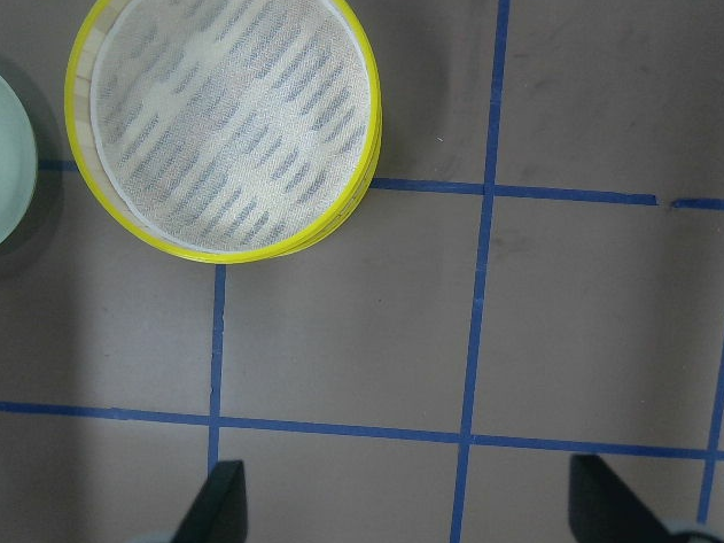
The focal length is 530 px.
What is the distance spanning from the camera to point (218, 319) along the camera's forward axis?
0.509 metres

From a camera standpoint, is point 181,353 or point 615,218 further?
point 181,353

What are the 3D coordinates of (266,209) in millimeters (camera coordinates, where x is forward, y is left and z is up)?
(406, 73, 47)

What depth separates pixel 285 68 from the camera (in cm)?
39.2

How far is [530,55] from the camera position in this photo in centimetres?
46.8

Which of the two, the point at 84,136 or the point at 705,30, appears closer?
the point at 84,136

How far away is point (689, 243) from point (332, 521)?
43.2 cm

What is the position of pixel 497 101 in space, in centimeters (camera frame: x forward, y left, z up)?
(47.3, -12.1, 15.3)

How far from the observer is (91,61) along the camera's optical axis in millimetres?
372

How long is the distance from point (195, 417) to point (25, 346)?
17.9 centimetres

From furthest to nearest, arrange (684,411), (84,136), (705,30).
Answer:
1. (684,411)
2. (705,30)
3. (84,136)

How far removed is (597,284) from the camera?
0.490 m

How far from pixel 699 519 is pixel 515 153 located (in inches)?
15.82

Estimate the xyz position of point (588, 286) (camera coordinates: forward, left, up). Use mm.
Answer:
(491, -210, -14)

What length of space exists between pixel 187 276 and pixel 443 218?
247mm

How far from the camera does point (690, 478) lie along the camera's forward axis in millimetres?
510

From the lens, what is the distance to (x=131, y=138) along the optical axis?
1.323 feet

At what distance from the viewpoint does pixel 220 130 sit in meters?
0.401

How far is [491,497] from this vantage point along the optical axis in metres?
0.520

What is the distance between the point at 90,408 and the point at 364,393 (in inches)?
10.66

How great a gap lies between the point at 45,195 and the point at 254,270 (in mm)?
208

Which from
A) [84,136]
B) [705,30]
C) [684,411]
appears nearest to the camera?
[84,136]

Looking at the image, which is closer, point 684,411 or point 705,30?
point 705,30
